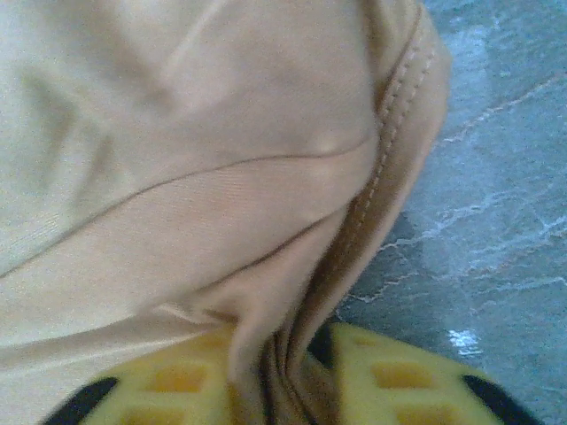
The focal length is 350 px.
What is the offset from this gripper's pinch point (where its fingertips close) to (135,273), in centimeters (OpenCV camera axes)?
(-4.2, -1.8, 0.0)

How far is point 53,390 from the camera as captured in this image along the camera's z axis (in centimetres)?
10.9

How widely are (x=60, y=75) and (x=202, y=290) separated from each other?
67 millimetres

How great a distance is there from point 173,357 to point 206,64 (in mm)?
67

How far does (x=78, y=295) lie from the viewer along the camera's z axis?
0.323ft

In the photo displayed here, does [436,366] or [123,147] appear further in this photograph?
[123,147]

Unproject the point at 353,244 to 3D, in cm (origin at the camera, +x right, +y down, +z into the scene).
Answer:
(1.7, 0.9, 8.7)

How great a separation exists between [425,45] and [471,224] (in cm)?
4.3

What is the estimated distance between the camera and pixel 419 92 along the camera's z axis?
0.078 meters

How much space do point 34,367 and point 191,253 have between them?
70 millimetres

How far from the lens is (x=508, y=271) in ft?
0.277

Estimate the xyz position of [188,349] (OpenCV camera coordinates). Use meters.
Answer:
(-0.022, 0.030, 0.075)

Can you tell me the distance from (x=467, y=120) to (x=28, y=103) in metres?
0.110

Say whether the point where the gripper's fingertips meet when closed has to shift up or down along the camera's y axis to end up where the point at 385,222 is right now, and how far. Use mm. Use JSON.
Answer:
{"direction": "up", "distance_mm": 32}

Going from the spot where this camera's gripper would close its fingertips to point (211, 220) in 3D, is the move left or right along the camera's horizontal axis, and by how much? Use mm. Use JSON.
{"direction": "left", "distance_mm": 19}

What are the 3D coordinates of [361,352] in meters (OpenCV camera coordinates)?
(0.016, 0.030, 0.073)

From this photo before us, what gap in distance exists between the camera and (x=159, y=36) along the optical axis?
0.085 m

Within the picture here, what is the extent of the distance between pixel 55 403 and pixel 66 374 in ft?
0.035

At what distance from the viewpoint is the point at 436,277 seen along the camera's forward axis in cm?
8.7

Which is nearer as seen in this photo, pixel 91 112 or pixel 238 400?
pixel 238 400

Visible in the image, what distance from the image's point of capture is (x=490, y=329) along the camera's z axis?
0.088 metres

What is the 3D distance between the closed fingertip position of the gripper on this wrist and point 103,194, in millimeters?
64

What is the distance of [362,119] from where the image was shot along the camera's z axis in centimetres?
7.9

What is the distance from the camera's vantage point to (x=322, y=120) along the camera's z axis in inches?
3.12
